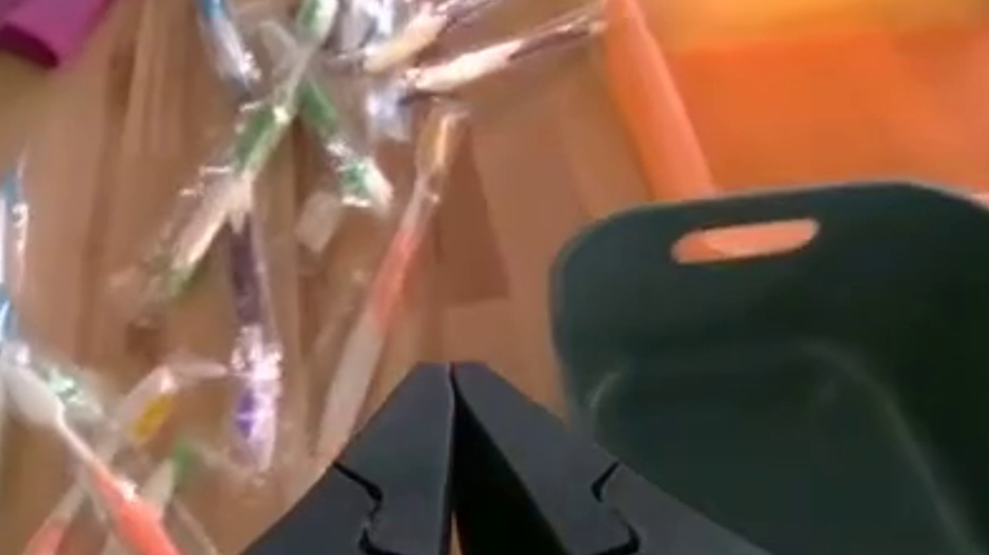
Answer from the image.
Ignoring the half of the frame that the orange bin @ [851, 44] is in, which half remains to look at, left or right? Format: JSON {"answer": "left"}
If the photo were rotated a quarter turn clockwise, would the orange bin @ [851, 44] end up nearer the top or bottom? Format: JSON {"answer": "bottom"}
